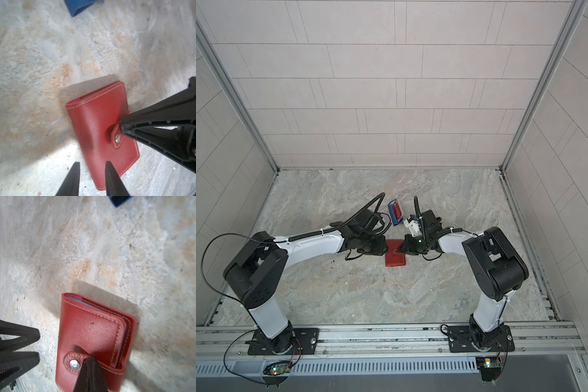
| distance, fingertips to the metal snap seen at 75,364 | 12 mm |
